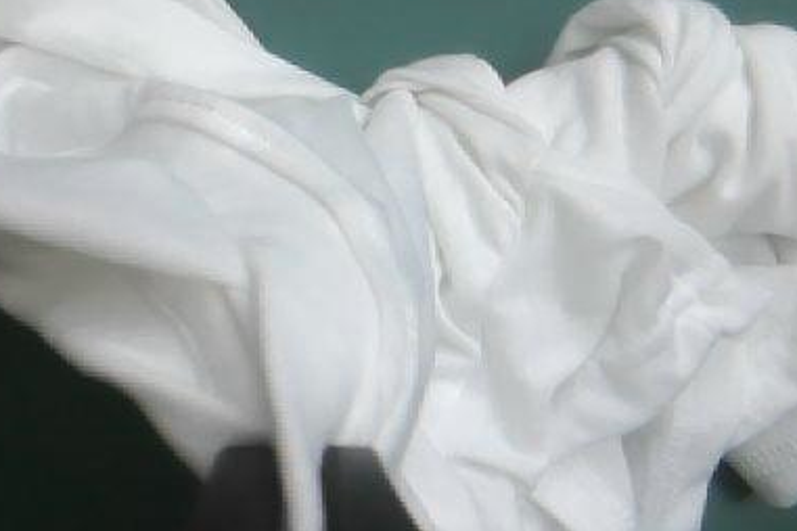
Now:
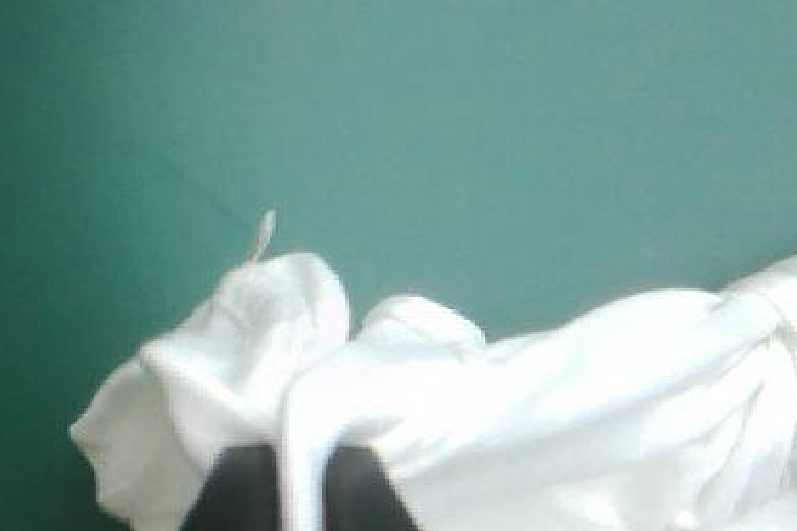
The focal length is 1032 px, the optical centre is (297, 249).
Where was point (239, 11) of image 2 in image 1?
out of view
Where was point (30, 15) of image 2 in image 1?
out of view
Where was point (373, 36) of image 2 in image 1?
out of view
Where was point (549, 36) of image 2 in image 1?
out of view
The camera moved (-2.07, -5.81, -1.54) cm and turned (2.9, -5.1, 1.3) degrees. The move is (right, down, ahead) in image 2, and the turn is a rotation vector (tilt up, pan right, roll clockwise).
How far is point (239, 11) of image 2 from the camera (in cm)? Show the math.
Same point in image 1: out of view, so can't triangulate
Depth by eye ≈ 32.7 cm
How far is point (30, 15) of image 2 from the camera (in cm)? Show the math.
Same point in image 1: out of view, so can't triangulate
Depth by eye ≈ 32.6 cm
